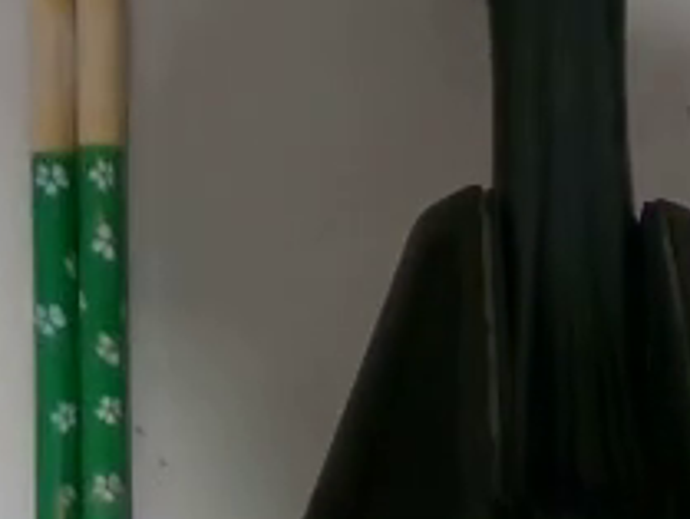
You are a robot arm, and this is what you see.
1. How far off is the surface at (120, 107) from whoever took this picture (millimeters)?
175 mm
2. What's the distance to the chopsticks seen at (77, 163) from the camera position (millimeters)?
176 mm
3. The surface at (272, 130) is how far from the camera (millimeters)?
176 mm
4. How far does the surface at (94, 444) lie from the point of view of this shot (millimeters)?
174 mm
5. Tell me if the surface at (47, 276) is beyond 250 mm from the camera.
no
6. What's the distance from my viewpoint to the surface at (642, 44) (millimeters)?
171 mm
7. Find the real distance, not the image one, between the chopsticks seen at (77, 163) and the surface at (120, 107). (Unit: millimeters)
11 mm
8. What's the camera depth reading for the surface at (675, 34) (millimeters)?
171 mm
